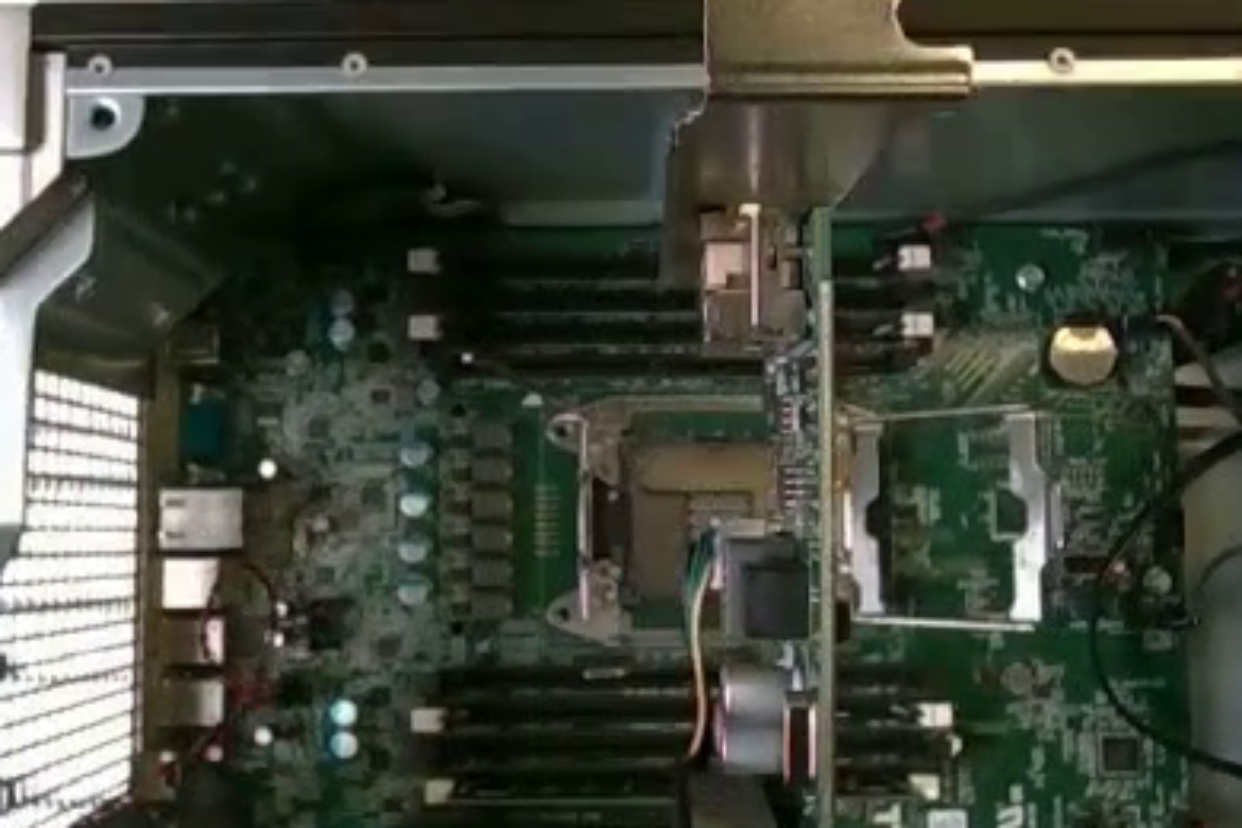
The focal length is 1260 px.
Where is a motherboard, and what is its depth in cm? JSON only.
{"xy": [530, 501], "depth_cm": 38.5}
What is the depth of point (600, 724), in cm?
37.6
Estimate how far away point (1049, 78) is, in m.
0.243
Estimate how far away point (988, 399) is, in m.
0.387
